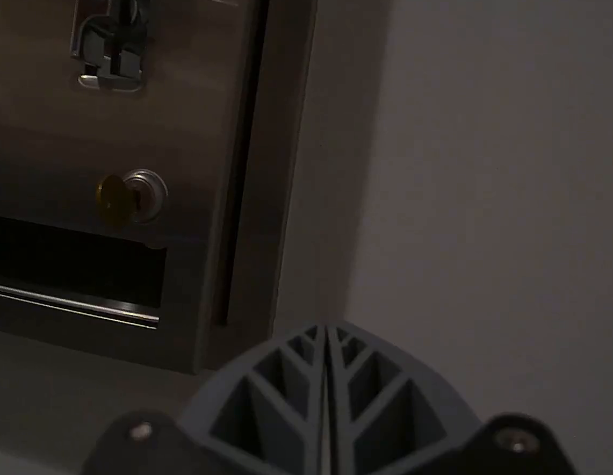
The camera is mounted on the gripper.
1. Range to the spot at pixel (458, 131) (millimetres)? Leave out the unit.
256
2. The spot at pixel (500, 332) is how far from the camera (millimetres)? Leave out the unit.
266
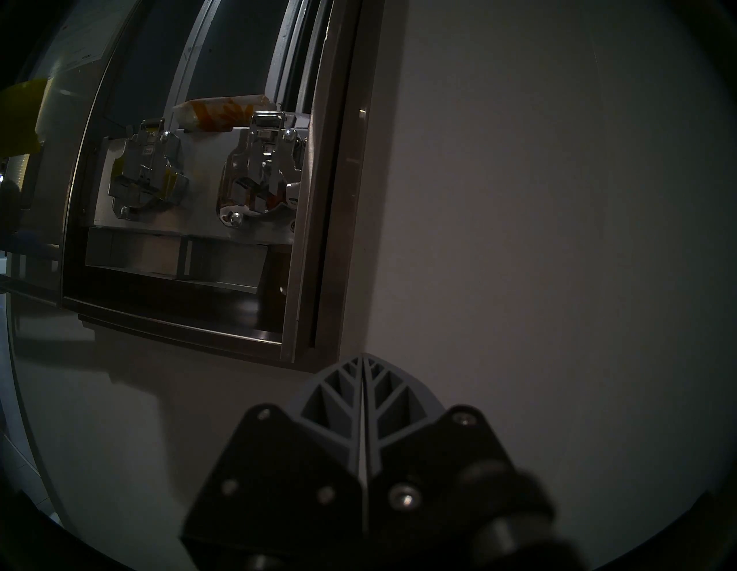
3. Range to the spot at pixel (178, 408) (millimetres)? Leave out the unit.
288
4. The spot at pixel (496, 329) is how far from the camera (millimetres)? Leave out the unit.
256
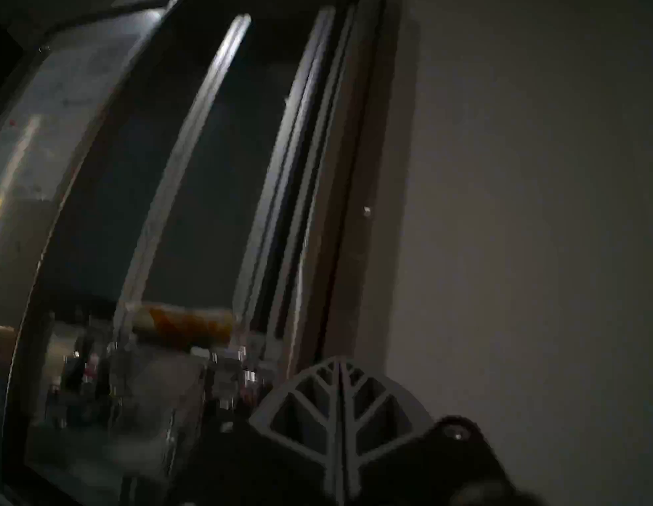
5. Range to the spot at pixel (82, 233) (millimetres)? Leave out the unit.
312
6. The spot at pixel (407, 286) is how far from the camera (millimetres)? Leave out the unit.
253
